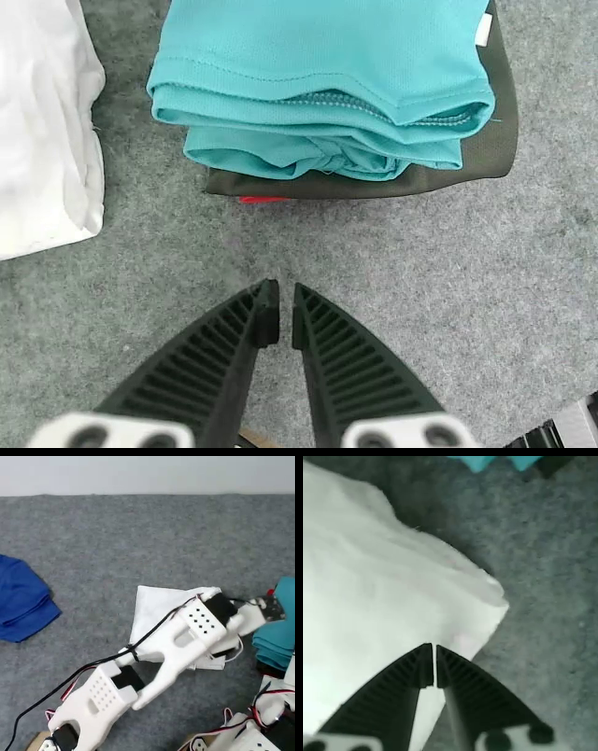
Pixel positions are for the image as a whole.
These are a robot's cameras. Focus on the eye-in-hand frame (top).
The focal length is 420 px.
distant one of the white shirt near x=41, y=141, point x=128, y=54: Point x=128, y=54.
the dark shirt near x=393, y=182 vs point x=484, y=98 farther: The dark shirt near x=393, y=182.
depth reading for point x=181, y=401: 0.086 metres.
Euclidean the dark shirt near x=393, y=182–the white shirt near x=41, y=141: 0.165 metres.
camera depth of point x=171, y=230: 0.220 metres.
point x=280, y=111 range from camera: 0.174 metres.
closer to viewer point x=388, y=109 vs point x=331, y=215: Point x=388, y=109.
